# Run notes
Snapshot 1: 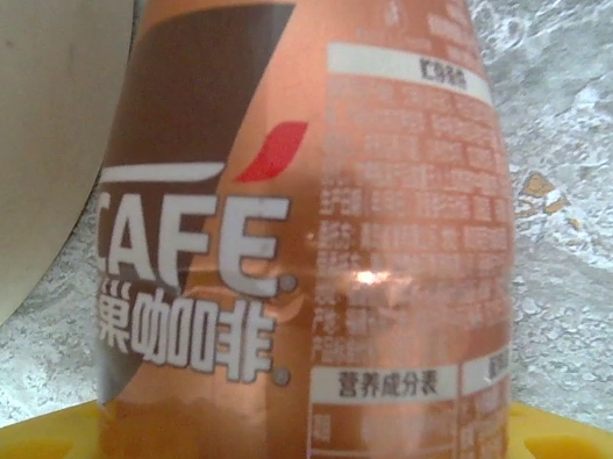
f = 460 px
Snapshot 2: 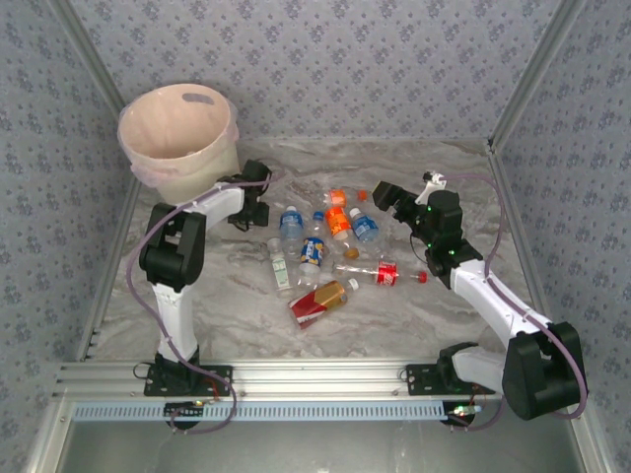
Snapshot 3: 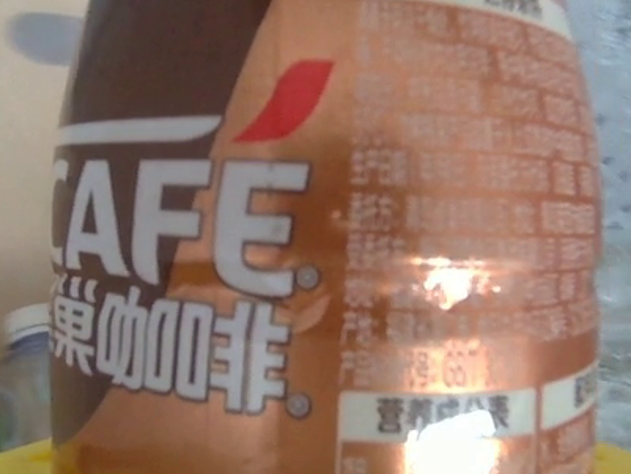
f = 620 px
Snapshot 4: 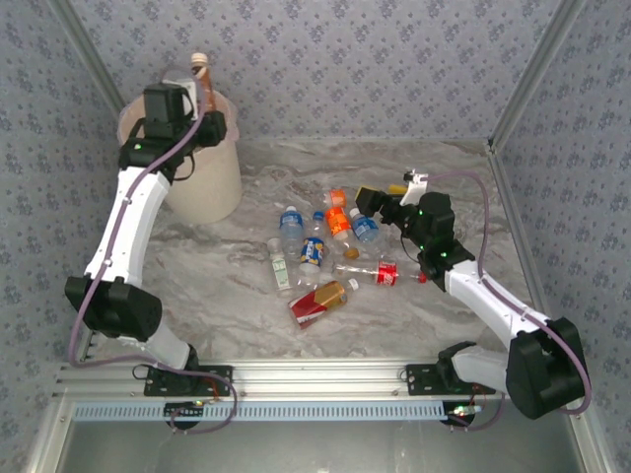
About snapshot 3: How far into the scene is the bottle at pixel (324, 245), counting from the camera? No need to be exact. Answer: Maybe 53 millimetres.
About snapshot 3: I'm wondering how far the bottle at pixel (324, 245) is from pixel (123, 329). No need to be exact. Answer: Estimated: 21 millimetres.
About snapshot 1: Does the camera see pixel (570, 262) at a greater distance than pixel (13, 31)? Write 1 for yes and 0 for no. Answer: 1
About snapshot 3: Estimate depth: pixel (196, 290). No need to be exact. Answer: The depth is 55 millimetres.
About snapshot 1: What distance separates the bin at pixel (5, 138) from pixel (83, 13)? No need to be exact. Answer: Around 27 millimetres, point to point.
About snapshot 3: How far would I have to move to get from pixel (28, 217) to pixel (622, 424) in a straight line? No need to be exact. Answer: I'd say 453 millimetres.
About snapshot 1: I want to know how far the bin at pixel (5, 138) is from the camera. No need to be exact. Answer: Approximately 68 millimetres.
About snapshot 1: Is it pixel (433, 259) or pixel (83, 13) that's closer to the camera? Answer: Pixel (433, 259).
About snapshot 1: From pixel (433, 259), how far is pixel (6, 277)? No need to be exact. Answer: ~80 millimetres
